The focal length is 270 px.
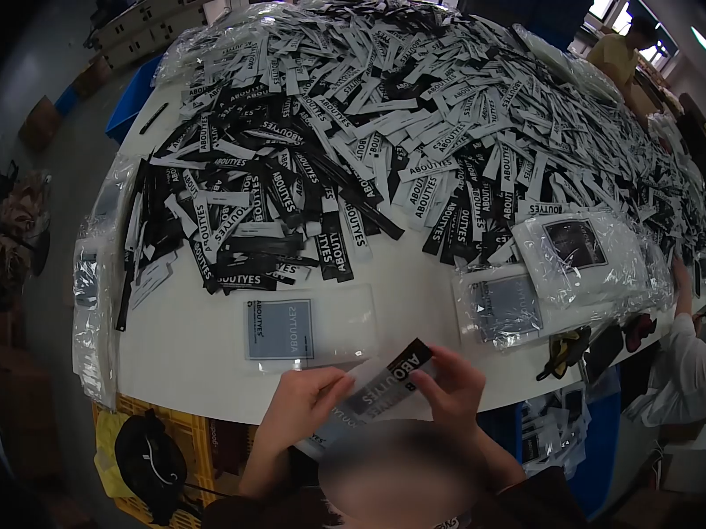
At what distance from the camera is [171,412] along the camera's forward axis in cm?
39.2

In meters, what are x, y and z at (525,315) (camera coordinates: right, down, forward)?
(0.243, 0.073, 0.323)

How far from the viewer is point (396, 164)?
45.5cm

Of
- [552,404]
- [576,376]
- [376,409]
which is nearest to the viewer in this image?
[376,409]

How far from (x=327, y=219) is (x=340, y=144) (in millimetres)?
156

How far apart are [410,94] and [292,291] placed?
0.44 metres

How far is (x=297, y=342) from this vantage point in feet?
1.19

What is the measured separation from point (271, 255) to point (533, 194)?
0.45 metres

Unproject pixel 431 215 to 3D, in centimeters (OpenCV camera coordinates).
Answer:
(12.9, -8.2, 42.7)

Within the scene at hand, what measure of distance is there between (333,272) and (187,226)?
261mm

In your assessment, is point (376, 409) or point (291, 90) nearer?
point (376, 409)

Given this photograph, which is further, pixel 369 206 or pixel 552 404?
pixel 552 404

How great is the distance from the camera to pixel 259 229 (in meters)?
0.40

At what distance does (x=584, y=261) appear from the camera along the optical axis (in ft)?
0.92

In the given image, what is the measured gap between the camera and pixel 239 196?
0.40m

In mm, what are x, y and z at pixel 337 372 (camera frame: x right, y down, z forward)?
(-18, 116, 275)

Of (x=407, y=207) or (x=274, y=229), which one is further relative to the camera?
(x=407, y=207)

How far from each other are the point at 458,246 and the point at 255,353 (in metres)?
0.35

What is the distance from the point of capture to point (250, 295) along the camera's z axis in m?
0.39

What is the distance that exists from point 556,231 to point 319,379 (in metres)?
0.38

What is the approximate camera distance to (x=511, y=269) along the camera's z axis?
0.35 metres

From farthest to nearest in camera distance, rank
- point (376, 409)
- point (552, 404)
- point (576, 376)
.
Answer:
point (552, 404) → point (576, 376) → point (376, 409)

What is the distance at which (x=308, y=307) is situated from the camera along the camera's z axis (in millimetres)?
383
